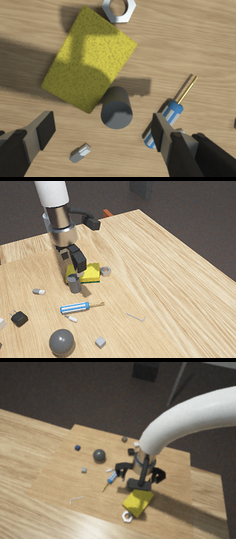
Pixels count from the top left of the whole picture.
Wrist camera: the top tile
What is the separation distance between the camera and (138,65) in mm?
188

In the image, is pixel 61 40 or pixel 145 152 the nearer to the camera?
pixel 61 40

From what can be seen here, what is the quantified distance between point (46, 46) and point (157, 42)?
0.140 meters

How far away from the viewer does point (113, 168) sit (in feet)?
0.805

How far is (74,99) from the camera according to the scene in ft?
0.570

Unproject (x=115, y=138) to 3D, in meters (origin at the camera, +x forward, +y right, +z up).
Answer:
(0.225, -0.003, -0.079)

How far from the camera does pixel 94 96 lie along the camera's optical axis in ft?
0.567

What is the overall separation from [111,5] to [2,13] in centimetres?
12.8

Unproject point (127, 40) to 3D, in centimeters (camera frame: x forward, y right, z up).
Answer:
(15.3, 1.0, 5.2)

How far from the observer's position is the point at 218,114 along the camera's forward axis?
215 mm

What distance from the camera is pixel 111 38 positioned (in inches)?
5.97

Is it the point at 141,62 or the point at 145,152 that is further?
the point at 145,152

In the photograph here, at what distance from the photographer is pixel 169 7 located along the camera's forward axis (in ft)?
0.547

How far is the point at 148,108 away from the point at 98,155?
0.115 m

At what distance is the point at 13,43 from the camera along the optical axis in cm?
17.6

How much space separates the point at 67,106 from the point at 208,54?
206 mm

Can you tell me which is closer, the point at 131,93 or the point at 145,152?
the point at 131,93
